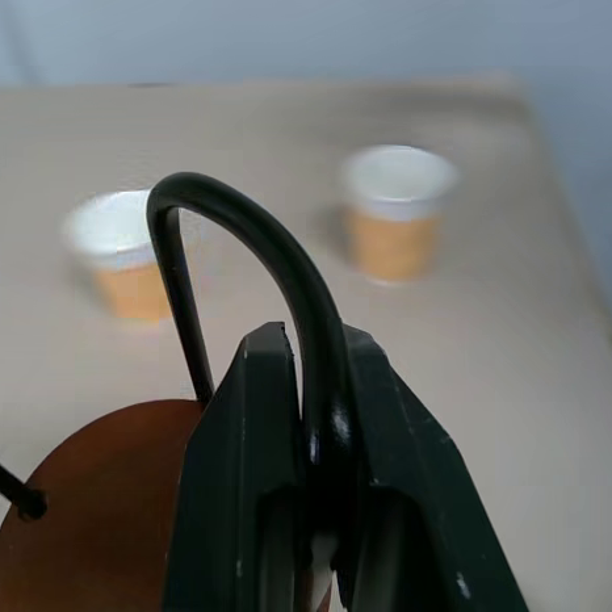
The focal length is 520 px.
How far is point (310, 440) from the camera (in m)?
0.067
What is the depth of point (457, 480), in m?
0.060
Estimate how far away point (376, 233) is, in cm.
36.1
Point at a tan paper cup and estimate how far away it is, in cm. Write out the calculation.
Position in the image: (398, 184)
Edge pixels: (368, 276), (410, 147)
Size in the image = √((410 - 368)² + (276 - 147)²) = 136 px
Real size ≈ 10.0 cm
Depth = focal length × real size / size in the image = 520 × 10.0 / 136 = 38.2 cm
